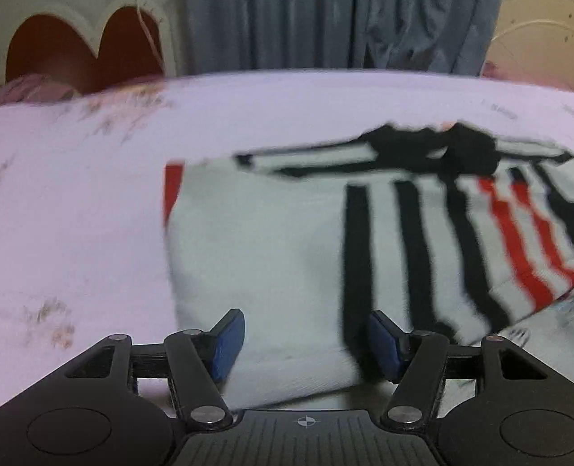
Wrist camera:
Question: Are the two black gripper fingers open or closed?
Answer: Open, with a gap between

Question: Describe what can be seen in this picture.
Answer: A white cloth item with black and red stripes lies folded on a pale floral bedsheet, with a headboard behind it and a black gripper in front.

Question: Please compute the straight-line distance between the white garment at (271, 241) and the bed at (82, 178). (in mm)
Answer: About 217 mm.

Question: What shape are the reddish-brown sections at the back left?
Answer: They have curved, arch-like outlines.

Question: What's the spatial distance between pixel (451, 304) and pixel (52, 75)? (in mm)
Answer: Roughly 1838 mm.

